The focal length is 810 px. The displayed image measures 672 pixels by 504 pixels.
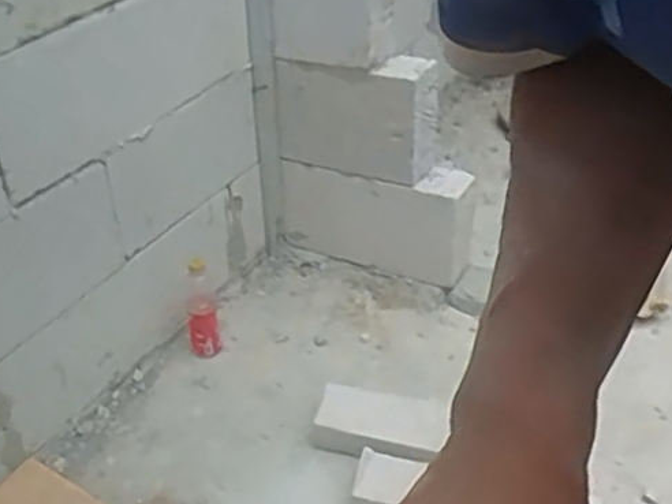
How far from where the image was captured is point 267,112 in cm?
160.3

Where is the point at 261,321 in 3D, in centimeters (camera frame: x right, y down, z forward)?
(-14.6, 13.6, 158.1)

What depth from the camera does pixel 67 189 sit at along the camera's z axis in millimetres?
1206

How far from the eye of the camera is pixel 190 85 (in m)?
1.392

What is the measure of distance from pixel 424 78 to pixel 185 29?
1.374ft

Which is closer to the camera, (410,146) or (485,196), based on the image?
(410,146)

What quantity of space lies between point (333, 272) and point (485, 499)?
148.8 cm

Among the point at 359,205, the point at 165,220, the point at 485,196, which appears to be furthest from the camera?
the point at 485,196

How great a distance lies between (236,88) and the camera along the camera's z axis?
5.018 feet

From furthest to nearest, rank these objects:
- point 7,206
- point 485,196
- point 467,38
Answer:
point 485,196 > point 7,206 > point 467,38

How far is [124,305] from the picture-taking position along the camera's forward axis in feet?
4.609

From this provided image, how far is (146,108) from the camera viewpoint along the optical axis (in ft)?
4.293

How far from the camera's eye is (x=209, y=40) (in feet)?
4.575

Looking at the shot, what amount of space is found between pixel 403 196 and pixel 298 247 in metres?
0.293

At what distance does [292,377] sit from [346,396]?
0.457 ft

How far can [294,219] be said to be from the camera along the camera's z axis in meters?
1.720

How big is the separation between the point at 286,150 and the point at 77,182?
52.6 centimetres

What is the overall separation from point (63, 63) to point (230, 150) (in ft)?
1.530

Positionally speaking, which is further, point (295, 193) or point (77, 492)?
point (295, 193)

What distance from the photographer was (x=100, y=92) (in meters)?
1.212

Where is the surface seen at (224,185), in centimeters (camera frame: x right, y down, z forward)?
(-21.8, -13.1, 157.5)

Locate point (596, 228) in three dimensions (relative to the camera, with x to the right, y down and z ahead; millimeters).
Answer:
(99, -9, 328)
